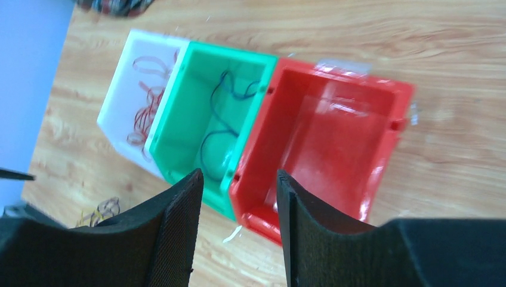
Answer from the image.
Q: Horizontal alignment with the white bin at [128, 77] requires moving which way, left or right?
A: left
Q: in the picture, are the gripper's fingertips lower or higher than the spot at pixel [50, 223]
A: higher
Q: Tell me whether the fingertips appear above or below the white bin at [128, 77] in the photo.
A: below
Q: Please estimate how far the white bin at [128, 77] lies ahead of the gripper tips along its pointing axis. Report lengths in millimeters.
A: about 230 mm
